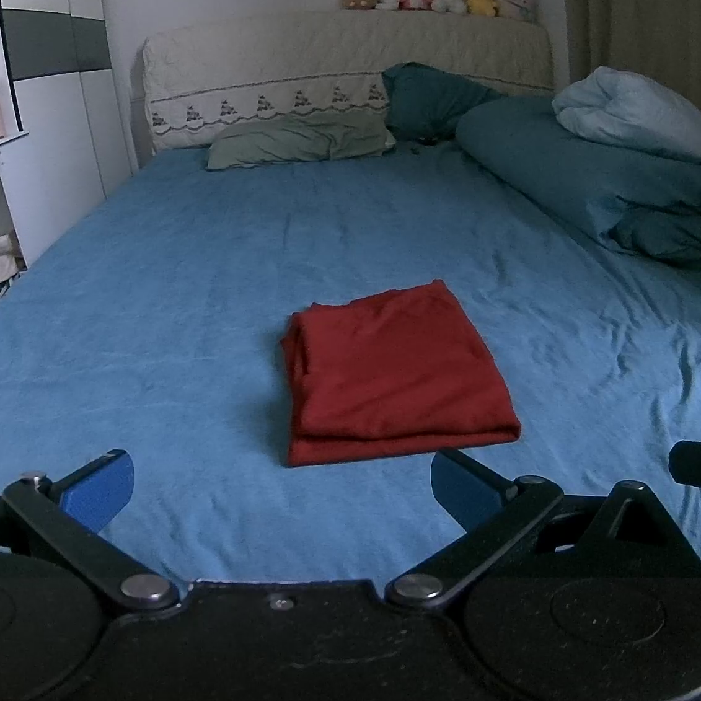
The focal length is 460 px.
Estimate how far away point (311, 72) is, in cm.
168.3
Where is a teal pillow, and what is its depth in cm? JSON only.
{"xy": [429, 98], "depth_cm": 155.1}
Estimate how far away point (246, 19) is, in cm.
160.1
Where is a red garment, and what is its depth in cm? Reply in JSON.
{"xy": [392, 372], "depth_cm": 47.5}
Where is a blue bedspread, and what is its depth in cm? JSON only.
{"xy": [140, 336], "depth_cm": 61.2}
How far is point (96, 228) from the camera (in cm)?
107.0
